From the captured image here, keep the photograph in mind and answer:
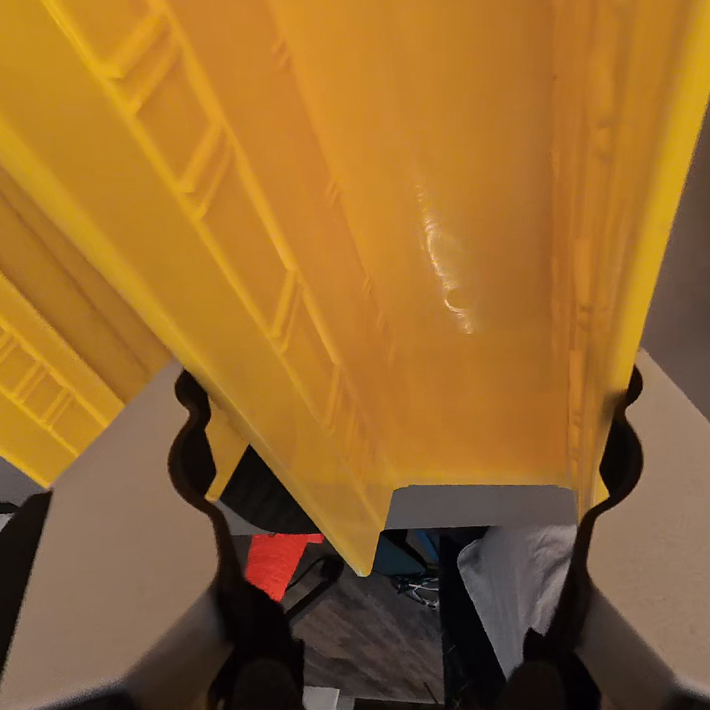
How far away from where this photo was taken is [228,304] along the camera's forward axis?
0.434 ft

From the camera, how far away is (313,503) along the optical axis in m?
0.177

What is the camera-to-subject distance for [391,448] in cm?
25.2

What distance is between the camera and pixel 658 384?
0.339ft

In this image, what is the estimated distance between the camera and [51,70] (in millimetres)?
94

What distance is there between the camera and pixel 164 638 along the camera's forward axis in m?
0.065

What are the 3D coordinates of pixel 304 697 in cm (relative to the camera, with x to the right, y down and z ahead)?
(-33.4, 244.7, 366.5)

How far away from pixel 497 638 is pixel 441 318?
55.6 cm

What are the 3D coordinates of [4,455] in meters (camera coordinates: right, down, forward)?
(-0.186, 0.056, 0.307)

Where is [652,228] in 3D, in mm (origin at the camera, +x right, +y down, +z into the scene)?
(50, -21, 84)

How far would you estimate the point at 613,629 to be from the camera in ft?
0.198

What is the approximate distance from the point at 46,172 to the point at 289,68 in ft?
0.323

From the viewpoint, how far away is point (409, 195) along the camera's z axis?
199 mm

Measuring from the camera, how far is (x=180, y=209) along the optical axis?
0.118 metres
